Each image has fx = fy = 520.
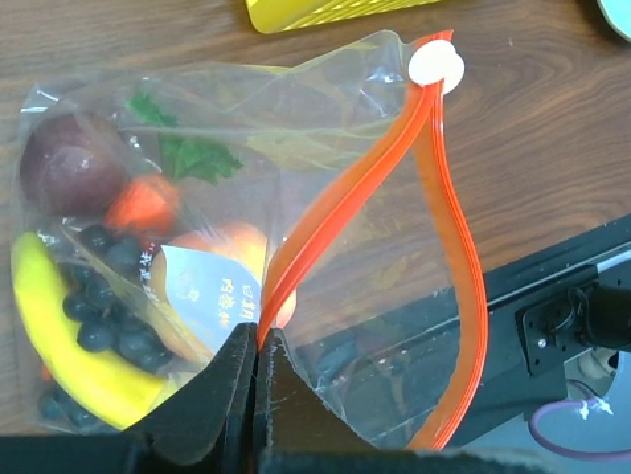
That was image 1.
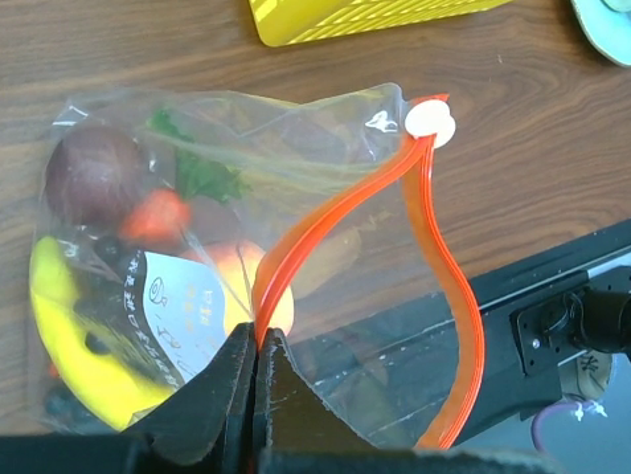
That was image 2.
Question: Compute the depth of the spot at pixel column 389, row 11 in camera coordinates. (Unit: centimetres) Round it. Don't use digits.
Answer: thirty-seven centimetres

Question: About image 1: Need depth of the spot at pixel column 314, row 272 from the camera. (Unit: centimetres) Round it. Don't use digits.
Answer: forty-one centimetres

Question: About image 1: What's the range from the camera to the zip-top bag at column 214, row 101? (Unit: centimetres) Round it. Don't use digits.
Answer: thirty-nine centimetres

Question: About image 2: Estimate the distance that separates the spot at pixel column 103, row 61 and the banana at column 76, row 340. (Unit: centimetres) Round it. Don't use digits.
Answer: nineteen centimetres

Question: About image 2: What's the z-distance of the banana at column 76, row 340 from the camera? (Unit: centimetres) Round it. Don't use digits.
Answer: twenty-eight centimetres

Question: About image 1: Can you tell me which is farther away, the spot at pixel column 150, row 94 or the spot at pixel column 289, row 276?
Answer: the spot at pixel column 150, row 94

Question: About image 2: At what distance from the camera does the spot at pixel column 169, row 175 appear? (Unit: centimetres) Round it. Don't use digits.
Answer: thirty-six centimetres

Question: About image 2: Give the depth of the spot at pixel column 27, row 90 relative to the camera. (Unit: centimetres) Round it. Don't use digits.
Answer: thirty-three centimetres

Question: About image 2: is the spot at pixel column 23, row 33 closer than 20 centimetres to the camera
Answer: no

